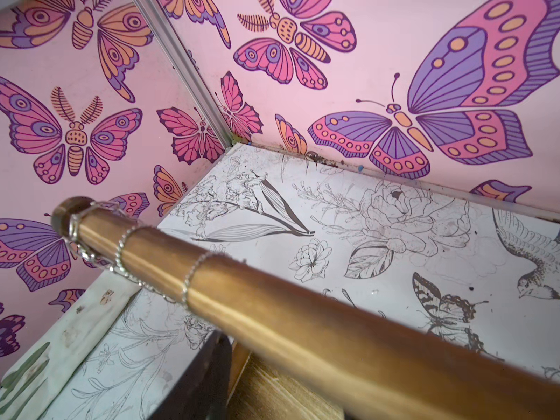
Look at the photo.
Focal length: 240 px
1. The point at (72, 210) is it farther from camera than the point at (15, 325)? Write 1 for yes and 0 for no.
0
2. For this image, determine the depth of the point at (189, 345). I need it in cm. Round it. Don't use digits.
Thirty-three centimetres.
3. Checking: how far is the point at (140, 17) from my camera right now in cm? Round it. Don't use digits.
Forty-seven centimetres.
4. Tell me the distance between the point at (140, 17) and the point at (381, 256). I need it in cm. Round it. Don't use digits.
Sixty-one centimetres.
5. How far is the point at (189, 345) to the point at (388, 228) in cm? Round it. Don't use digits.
Thirty-two centimetres.
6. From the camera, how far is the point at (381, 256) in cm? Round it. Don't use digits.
Thirty-one centimetres.
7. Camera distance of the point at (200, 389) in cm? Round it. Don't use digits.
Seven centimetres.
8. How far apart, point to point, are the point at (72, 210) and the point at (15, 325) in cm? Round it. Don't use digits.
Fifty-eight centimetres.
